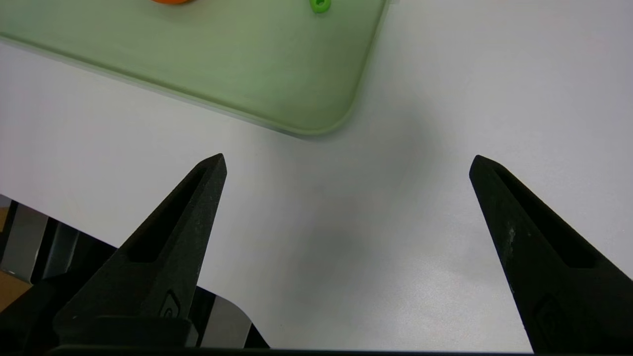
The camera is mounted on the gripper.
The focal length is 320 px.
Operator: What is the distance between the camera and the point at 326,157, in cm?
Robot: about 23.7 centimetres
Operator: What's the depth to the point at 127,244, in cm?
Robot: about 7.6 centimetres
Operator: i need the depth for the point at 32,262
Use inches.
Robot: about 16.9 inches
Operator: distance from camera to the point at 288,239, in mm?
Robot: about 244 millimetres
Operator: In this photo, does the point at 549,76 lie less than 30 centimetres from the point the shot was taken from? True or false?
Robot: true
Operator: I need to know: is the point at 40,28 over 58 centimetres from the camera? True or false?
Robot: false
